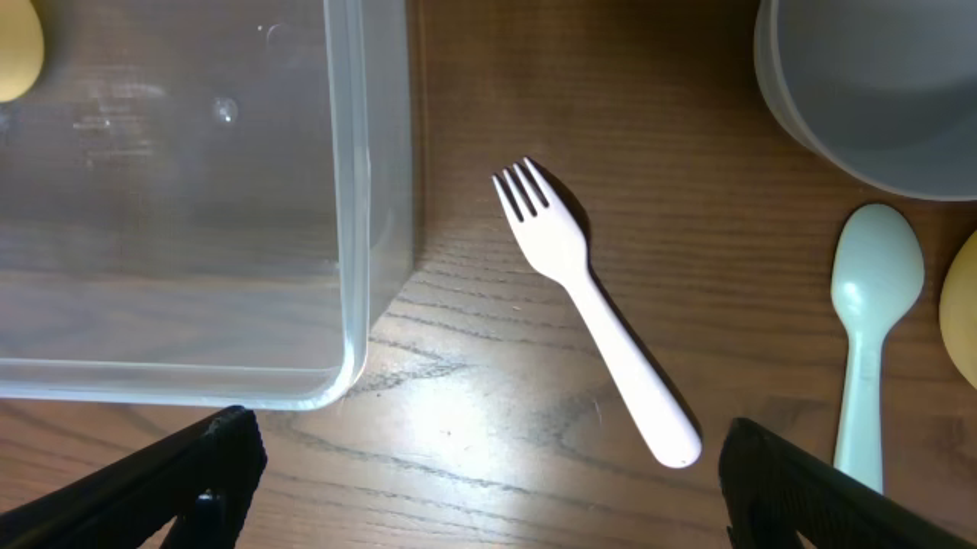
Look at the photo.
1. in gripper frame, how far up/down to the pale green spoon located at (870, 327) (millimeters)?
34 mm down
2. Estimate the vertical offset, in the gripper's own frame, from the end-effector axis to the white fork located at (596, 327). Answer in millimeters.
44 mm down
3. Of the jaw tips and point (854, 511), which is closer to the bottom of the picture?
point (854, 511)
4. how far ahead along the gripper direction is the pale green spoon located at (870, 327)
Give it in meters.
0.106 m
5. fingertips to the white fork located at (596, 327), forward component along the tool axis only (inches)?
4.8 in
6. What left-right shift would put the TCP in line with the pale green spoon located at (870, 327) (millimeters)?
160 mm to the right
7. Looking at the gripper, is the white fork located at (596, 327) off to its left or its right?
right
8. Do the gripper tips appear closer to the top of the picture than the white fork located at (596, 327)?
no
